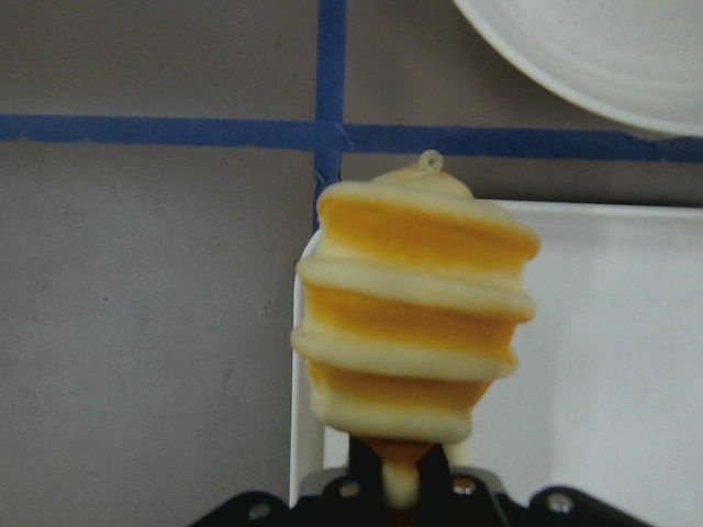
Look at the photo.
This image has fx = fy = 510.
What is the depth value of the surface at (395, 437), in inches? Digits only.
4.9
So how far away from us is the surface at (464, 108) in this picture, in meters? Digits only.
0.179
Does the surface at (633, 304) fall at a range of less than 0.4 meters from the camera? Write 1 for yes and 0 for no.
1
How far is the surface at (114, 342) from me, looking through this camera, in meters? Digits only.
0.203
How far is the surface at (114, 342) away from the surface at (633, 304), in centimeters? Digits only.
19.7
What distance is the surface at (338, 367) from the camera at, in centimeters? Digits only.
12.1
